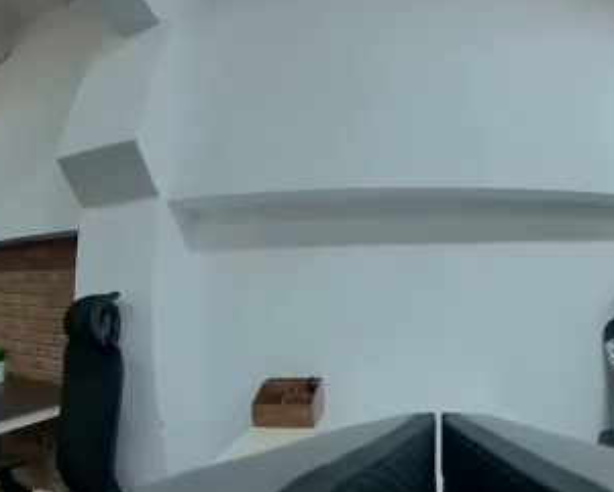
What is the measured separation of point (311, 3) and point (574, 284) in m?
1.55

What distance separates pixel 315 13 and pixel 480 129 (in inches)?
32.37

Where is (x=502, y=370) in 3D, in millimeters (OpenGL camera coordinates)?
(637, -440, -851)

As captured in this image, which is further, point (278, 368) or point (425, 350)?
point (278, 368)

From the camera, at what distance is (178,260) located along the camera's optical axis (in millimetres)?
1153

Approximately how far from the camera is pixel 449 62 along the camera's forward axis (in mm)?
935

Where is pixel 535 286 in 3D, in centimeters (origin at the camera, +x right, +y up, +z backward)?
(78.7, -14.8, -86.8)

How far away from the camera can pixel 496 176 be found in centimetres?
82.2

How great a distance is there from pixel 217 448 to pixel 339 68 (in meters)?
1.43

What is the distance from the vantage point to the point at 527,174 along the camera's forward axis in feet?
2.61

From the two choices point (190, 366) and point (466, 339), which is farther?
point (190, 366)

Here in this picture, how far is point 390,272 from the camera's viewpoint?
1020 mm

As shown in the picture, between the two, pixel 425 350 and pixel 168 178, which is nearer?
pixel 425 350

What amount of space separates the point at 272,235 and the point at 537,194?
0.95 meters

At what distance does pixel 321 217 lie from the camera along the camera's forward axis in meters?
1.12

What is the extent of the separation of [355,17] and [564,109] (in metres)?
0.88

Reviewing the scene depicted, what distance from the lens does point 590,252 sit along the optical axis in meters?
0.82

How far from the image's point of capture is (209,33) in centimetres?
122.6

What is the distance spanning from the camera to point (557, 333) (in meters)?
0.81

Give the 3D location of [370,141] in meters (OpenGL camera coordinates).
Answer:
(0.186, 0.334, -0.949)

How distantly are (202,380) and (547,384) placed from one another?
1251 mm
